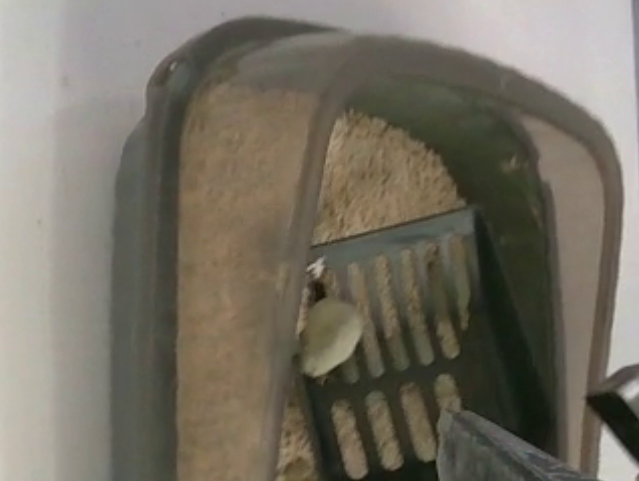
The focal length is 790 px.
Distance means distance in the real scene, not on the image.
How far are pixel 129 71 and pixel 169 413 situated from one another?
15.5 centimetres

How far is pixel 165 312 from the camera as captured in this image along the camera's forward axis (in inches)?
10.09

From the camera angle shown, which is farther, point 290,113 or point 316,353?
point 316,353

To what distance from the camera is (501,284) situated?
449mm

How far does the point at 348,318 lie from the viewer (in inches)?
15.08

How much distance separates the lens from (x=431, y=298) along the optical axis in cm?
43.0

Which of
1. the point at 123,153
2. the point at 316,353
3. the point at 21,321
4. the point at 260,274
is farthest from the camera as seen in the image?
the point at 316,353

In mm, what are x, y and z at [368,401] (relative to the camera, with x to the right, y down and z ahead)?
(24, 80, 389)

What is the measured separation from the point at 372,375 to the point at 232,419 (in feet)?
0.526

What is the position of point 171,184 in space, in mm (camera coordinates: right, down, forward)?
(-50, -19, 264)

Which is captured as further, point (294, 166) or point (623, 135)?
point (623, 135)

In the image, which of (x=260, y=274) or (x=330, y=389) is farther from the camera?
(x=330, y=389)

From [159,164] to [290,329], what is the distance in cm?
7.2

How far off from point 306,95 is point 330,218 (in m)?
0.122

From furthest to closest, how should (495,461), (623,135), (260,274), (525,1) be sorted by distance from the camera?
(623,135) → (525,1) → (260,274) → (495,461)

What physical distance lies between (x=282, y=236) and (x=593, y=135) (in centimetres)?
19.2

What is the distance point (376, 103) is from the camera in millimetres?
391

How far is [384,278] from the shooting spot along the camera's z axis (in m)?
0.402

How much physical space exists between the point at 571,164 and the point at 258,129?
0.665 feet

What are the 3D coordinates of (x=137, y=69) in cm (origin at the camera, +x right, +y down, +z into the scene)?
(-7.8, -7.3, 33.8)

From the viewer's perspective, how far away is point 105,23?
0.329 m

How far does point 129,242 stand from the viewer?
284 mm

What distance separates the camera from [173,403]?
253 millimetres
